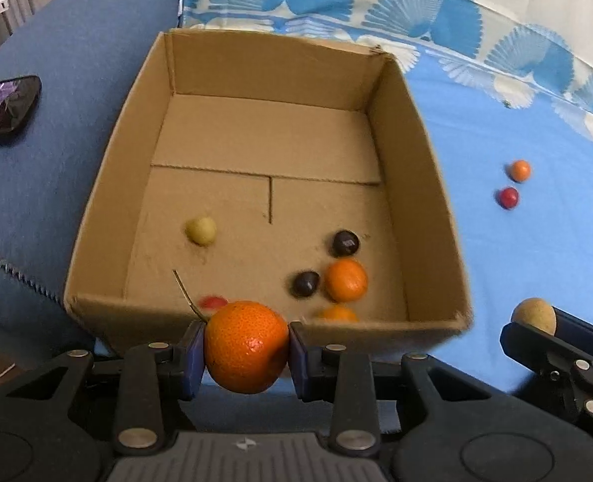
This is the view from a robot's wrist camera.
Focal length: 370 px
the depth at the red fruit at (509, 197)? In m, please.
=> about 0.466 m
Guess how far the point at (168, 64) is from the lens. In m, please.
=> about 0.401 m
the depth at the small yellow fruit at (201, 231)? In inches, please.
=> about 13.1 in
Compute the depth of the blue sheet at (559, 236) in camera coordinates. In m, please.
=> about 0.469 m
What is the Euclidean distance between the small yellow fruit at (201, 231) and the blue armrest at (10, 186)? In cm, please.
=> about 17.4 cm
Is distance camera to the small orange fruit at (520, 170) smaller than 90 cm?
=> yes
